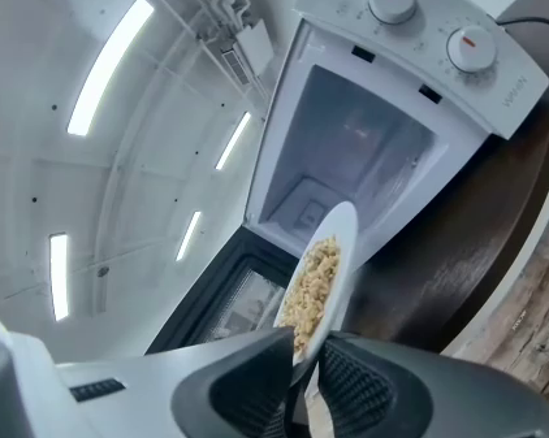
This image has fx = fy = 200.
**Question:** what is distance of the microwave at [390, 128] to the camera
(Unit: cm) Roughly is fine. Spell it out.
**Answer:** Thirty-eight centimetres

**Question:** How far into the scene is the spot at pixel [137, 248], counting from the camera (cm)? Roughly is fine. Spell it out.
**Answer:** Three hundred fifty-five centimetres

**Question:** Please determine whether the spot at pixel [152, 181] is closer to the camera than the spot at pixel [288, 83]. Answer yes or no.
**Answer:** No

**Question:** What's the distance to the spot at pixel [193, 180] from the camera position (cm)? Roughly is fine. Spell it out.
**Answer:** Four hundred thirteen centimetres

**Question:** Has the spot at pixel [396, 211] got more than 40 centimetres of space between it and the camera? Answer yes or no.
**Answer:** No

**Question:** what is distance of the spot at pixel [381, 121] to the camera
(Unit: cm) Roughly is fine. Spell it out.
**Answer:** Thirty-eight centimetres

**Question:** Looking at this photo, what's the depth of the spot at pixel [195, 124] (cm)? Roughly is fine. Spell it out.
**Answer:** Three hundred twenty-eight centimetres

